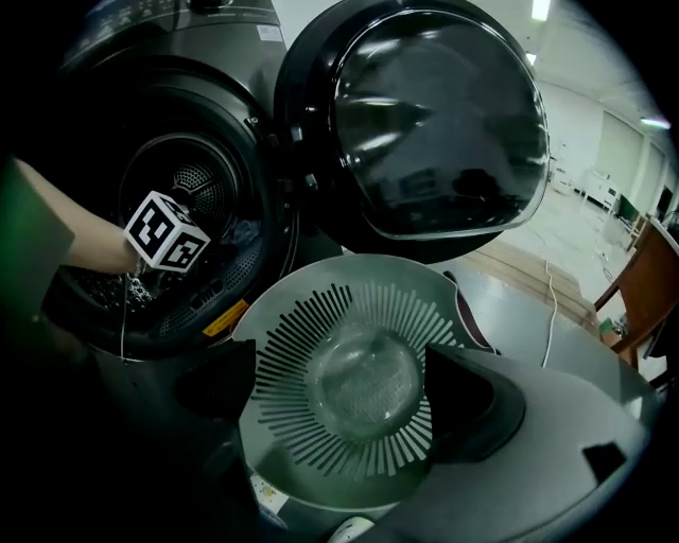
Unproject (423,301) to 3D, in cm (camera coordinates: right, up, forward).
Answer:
(14.9, -5.8, 25.9)

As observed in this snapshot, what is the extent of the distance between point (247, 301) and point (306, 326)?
0.143 meters

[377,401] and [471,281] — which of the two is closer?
[377,401]

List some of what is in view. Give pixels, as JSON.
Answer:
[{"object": "bright ceiling light", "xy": [538, 7]}]

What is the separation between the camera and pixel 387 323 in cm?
39.5

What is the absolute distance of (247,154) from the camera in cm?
18.4

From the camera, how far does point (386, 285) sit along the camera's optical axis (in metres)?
0.300

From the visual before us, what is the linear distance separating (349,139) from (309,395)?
50.9 cm

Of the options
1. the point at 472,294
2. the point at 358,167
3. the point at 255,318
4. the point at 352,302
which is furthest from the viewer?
the point at 472,294

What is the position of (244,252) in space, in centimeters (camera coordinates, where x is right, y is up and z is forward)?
(-17.9, 3.0, 27.8)

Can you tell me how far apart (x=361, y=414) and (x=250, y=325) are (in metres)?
0.344

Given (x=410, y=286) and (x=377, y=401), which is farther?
(x=377, y=401)

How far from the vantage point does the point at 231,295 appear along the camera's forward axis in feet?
0.855

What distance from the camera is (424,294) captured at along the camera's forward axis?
249 millimetres

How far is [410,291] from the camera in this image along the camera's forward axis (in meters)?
0.272

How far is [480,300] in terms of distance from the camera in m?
0.438

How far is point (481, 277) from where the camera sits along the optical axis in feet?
1.650

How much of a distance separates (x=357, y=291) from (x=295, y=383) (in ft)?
0.870
